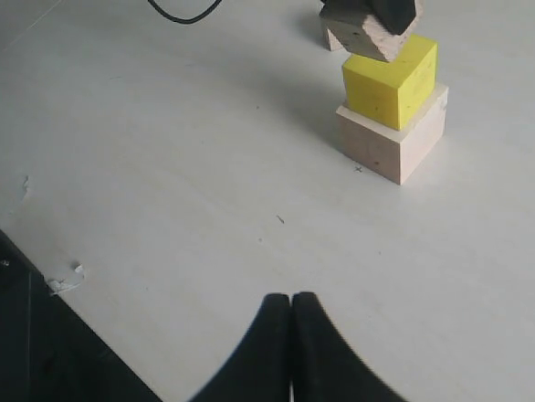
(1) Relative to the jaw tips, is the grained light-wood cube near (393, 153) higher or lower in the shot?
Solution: In the shot, the grained light-wood cube near (393, 153) appears higher than the jaw tips.
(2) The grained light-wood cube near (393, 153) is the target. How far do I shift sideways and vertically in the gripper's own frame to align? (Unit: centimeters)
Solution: The in-plane displacement from the gripper axis to the grained light-wood cube near (393, 153) amounts to 11.0 centimeters to the right and 3.7 centimeters down.
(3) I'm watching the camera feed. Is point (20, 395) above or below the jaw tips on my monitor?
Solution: In the shot, point (20, 395) is below the jaw tips.
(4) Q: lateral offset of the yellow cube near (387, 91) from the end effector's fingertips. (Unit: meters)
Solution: 0.091 meters to the right to line up with the yellow cube near (387, 91).
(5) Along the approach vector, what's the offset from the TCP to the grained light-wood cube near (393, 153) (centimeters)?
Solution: The grained light-wood cube near (393, 153) is 33.5 centimeters ahead.
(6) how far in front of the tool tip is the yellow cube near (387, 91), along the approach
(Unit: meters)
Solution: Approximately 0.301 meters.
